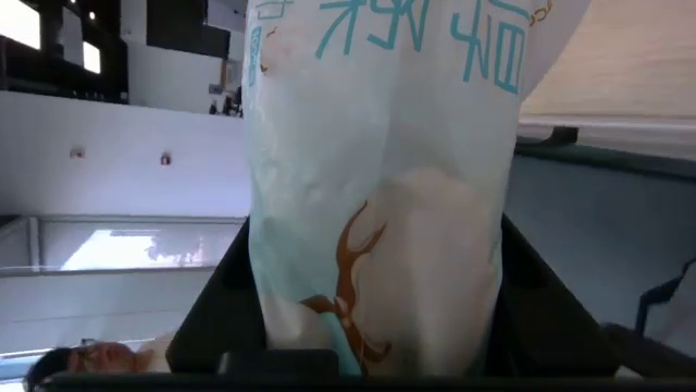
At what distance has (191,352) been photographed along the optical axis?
6.9cm

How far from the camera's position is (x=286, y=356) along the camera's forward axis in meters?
0.064

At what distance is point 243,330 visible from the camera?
0.243 ft
